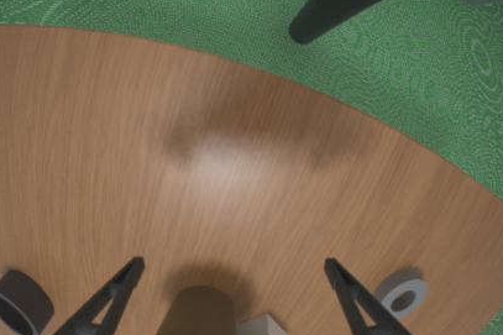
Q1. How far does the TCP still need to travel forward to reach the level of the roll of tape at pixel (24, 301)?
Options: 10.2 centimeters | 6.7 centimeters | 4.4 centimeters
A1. 6.7 centimeters

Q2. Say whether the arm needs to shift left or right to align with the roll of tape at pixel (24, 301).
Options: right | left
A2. left

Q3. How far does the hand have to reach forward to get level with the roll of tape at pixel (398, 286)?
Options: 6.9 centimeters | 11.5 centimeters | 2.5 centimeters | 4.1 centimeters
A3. 6.9 centimeters

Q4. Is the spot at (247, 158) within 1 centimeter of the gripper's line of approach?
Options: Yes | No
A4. No

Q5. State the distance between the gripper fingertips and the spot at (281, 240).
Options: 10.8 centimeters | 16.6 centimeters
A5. 10.8 centimeters

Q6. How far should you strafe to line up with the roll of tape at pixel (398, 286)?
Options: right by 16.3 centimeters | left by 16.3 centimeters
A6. right by 16.3 centimeters

